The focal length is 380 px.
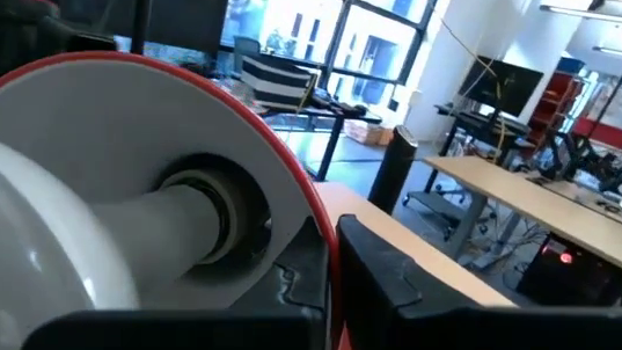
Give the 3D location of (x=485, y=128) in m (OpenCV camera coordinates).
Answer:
(1.858, -0.502, 4.056)

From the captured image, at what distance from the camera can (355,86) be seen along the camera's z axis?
4.74m

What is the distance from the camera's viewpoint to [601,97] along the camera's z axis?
154.82 inches

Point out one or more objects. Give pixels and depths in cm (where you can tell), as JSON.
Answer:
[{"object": "shade", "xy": [127, 108], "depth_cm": 12.8}, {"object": "white lightbulb", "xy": [13, 235]}]

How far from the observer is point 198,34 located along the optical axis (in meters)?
3.15

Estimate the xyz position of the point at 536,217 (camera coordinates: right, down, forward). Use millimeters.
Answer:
(1379, 257, 2345)

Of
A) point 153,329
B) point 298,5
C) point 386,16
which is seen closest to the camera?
point 153,329

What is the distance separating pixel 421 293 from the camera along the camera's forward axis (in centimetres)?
6.4

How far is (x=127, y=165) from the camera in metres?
0.14

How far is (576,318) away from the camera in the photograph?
0.119 ft

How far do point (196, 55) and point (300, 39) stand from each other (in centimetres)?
130.6

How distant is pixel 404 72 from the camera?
16.645ft

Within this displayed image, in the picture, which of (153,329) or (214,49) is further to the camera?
(214,49)

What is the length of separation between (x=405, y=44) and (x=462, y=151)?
166.1 cm

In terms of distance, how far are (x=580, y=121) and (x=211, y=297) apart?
15.702 ft

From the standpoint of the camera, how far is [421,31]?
495.2 cm

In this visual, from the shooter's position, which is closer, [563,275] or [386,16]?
[563,275]

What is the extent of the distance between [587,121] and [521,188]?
1.80 metres
